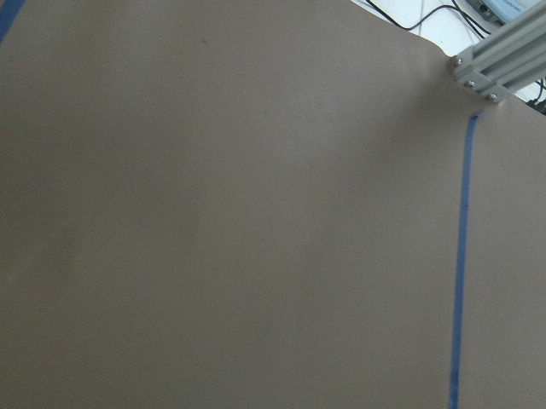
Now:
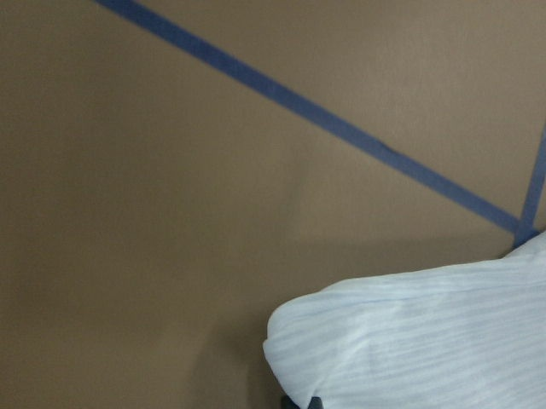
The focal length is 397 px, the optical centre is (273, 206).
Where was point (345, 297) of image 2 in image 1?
out of view
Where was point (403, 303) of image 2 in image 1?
out of view
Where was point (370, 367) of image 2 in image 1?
out of view
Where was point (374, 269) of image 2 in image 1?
out of view
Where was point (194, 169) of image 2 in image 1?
out of view
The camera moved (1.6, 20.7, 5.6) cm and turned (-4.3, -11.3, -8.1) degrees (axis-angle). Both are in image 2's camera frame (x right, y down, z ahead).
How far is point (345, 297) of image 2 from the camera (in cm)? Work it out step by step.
Same point in image 1: out of view, so can't triangulate
Depth ≈ 17.8 cm
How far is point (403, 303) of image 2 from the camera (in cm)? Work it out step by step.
Same point in image 1: out of view, so can't triangulate
Depth ≈ 19.3 cm
